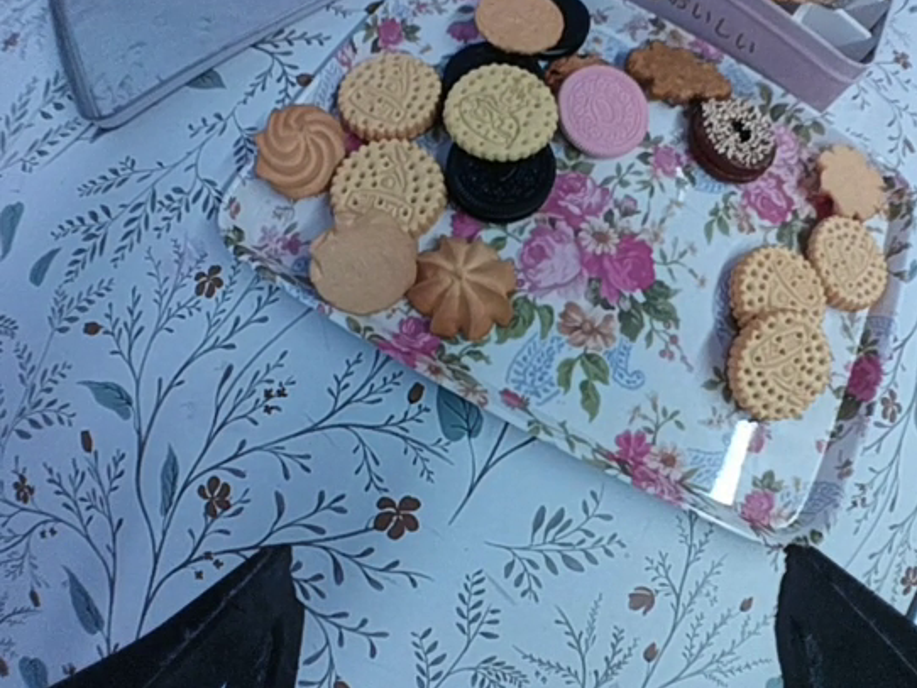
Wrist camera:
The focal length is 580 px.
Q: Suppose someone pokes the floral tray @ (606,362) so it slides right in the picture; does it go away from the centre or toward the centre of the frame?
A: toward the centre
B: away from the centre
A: B: away from the centre
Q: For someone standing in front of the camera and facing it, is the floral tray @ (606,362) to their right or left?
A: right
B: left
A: B: left
